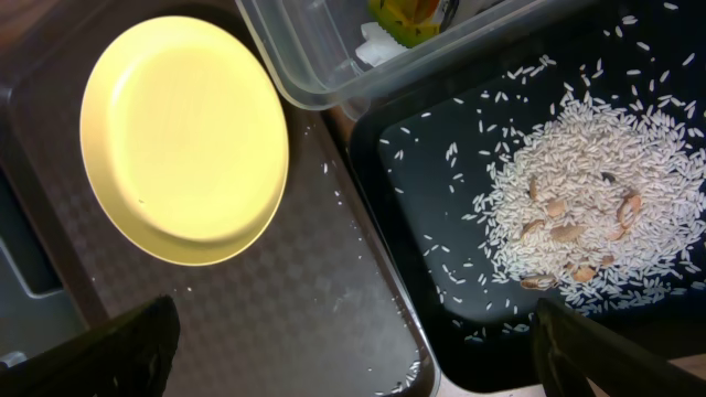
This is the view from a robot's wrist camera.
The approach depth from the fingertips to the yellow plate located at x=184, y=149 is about 204 mm.
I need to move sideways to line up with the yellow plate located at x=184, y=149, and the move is 134 mm to the left.
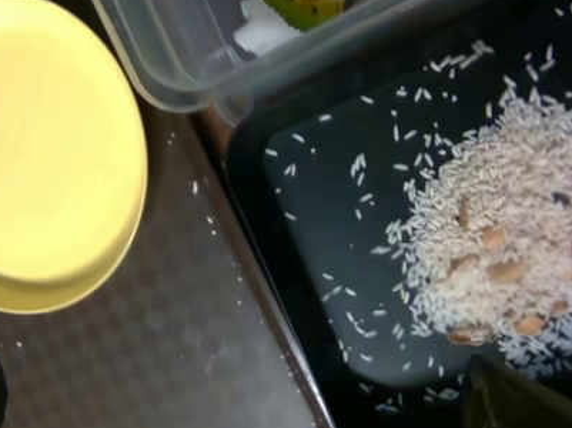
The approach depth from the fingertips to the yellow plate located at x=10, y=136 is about 208 mm.
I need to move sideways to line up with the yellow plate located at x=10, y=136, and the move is 135 mm to the left.
